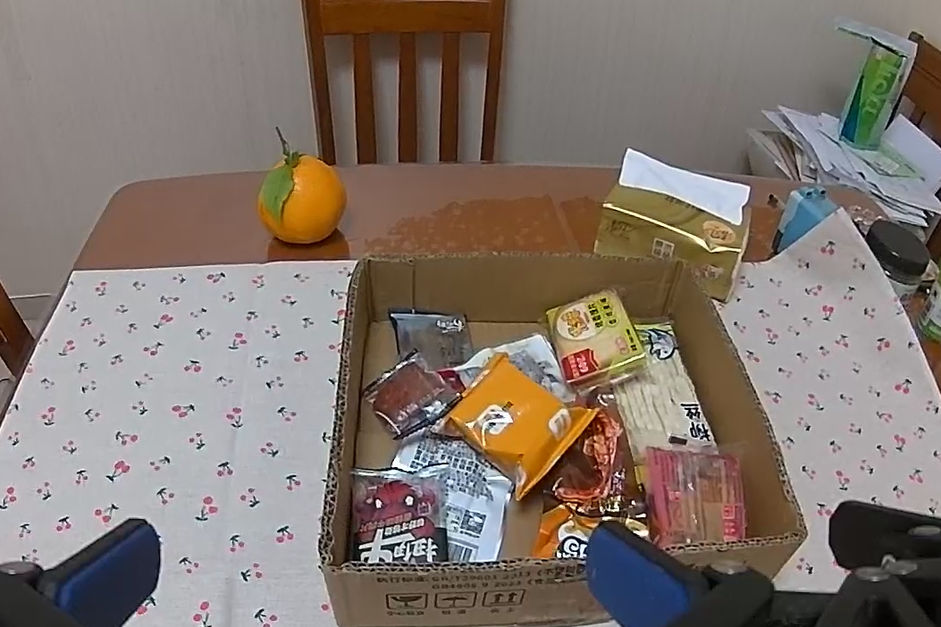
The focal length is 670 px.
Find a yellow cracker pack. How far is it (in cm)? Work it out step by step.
Pixel: (512, 419)
Edge pixels: (472, 384), (559, 457)
Apparent span = √((559 - 472)² + (457 - 384)²) = 114 px
Real span ≈ 6.7 cm
Distance from the camera = focal length · real span / apparent span = 670 · 6.7 / 114 = 39.4 cm
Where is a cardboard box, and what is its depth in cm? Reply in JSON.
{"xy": [502, 290], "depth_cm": 48.3}
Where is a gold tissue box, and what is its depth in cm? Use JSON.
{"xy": [641, 221], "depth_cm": 53.0}
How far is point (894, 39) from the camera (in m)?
0.901
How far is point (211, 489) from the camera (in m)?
0.414
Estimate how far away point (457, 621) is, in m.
0.332
